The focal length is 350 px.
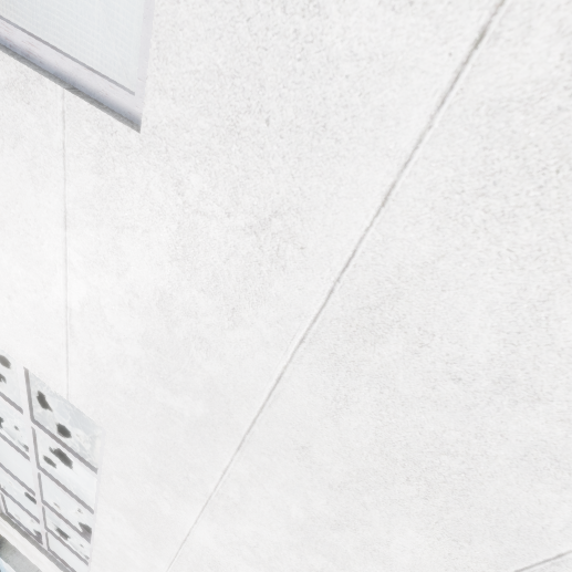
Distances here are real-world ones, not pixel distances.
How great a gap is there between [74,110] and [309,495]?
224 centimetres

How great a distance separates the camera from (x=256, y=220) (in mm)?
1344

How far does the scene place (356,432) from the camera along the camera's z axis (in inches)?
64.2

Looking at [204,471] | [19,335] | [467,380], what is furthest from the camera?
[19,335]

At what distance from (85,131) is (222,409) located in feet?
5.03

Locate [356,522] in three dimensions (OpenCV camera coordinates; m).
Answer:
(0.38, 1.27, 1.95)

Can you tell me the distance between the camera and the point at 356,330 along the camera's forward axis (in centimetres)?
137

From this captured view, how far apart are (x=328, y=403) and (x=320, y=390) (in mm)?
77

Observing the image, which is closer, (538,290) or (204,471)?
(538,290)

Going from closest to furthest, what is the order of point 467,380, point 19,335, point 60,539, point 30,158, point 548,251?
point 548,251
point 467,380
point 30,158
point 19,335
point 60,539

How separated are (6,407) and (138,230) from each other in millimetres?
7270

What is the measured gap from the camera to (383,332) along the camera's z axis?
133 cm

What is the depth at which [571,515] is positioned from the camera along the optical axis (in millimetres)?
1335

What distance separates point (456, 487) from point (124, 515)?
3.36 metres

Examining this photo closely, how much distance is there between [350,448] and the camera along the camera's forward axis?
1702 millimetres

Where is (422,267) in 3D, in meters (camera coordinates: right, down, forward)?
(0.45, -0.06, 1.15)

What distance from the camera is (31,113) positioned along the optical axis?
1.60m

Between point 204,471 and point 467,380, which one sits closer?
point 467,380

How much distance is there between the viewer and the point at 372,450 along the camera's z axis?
1.64 meters

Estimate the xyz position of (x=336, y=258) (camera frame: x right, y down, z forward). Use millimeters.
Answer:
(184, -101, 1269)

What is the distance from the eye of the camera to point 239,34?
106cm

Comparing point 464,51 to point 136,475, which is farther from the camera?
point 136,475

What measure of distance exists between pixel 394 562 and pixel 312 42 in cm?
246
